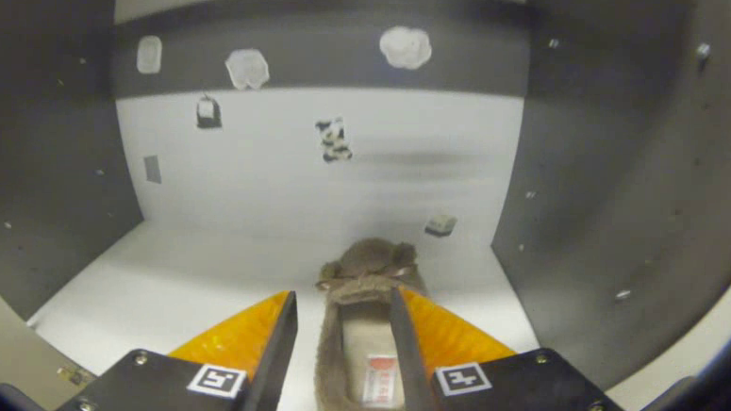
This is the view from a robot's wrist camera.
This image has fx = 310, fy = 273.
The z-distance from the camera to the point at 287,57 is 255 millimeters.
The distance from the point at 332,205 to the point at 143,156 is 262 millimeters.
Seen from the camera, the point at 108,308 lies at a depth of 220 millimeters.
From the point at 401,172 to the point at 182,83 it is 271 millimeters.
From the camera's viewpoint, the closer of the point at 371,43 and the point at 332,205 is the point at 371,43.
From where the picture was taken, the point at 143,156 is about 316 millimeters away.
